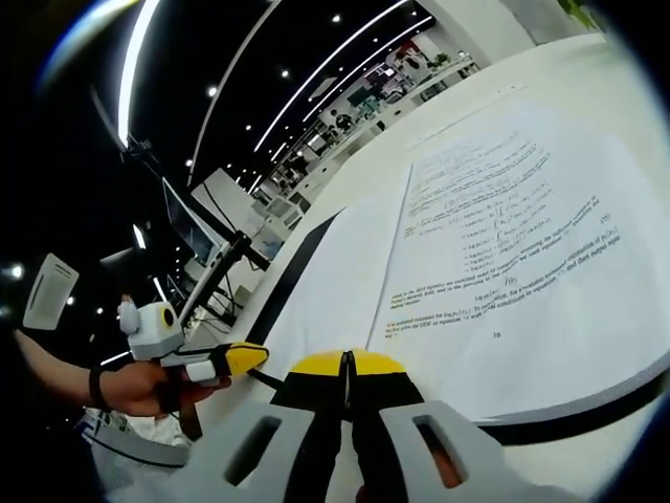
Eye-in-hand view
nearer the camera? pixel column 526, row 181 or pixel column 489, row 346 -> pixel column 489, row 346
From the camera's point of view, which is nearer: pixel column 426, row 318 or pixel column 195, row 190? -> pixel column 426, row 318
Is it the case that pixel column 449, row 248 lies farther from the camera than pixel column 218, row 191? (Y/N) -> N
depth from camera for pixel column 236, row 201
Report lengths in cm. -> 419.5cm
Give me the direct distance from pixel column 236, row 201 to pixel column 526, row 181. Report lengths in cm. -> 486.2cm
